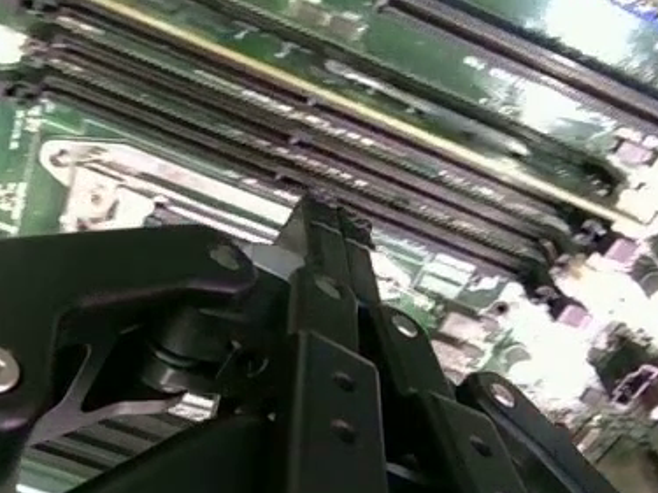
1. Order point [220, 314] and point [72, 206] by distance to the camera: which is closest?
Point [220, 314].
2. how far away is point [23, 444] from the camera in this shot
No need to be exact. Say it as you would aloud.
Seven centimetres.
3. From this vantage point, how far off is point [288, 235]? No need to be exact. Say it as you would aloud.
Fifteen centimetres.
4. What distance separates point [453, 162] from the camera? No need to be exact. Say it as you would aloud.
Seventeen centimetres.
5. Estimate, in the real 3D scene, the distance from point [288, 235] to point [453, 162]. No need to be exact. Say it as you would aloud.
Five centimetres.
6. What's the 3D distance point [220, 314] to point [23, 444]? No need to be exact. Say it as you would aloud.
Four centimetres.
